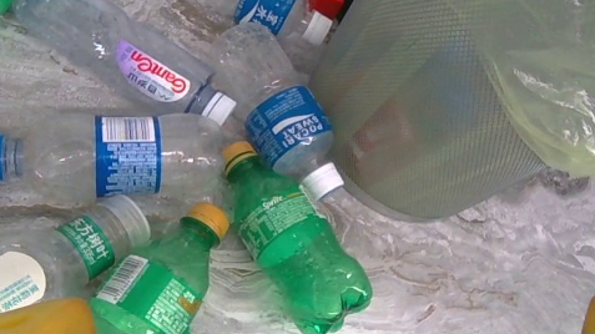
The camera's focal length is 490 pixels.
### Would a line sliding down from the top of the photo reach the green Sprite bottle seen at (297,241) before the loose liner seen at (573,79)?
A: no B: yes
A: no

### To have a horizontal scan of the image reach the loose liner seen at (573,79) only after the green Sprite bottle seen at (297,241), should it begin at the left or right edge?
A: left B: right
A: left

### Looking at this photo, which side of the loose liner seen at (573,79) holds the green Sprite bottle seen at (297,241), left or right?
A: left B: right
A: left

